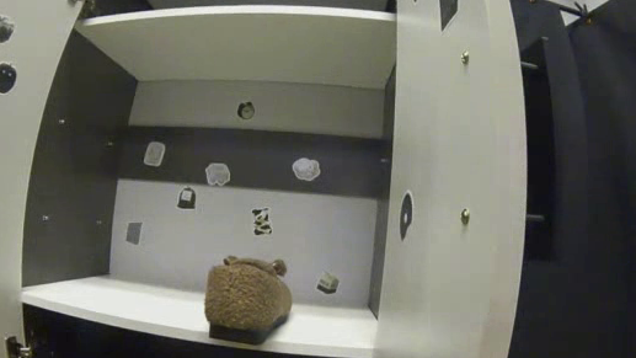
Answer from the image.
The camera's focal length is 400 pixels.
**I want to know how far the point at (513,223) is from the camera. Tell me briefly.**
From the lens, the point at (513,223) is about 14.8 cm away.

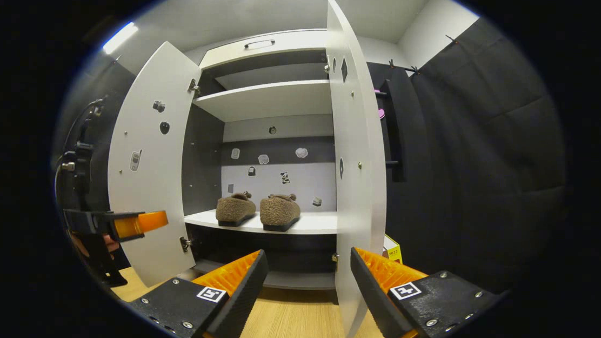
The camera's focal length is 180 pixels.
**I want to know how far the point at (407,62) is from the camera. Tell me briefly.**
From the lens, the point at (407,62) is about 146.2 cm away.

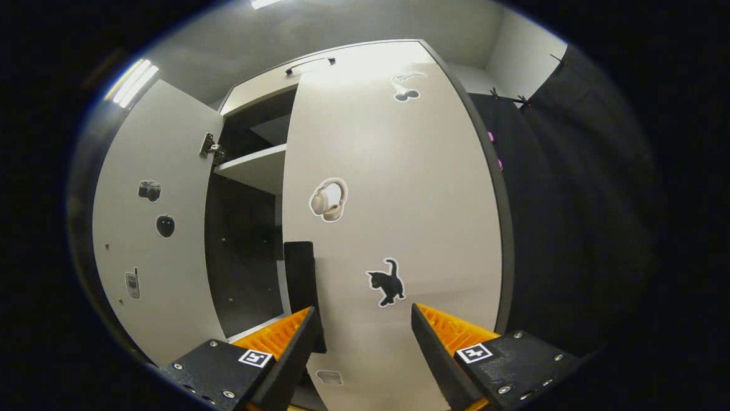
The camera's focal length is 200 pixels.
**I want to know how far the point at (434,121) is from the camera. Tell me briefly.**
From the lens, the point at (434,121) is about 23.1 cm away.

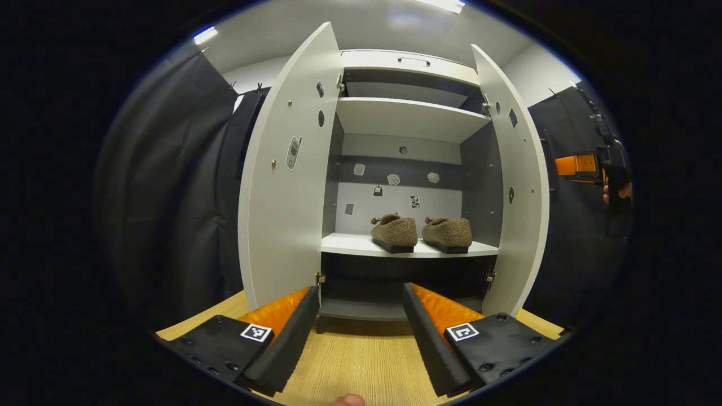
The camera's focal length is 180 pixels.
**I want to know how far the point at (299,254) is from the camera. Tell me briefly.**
From the lens, the point at (299,254) is about 27.6 cm away.

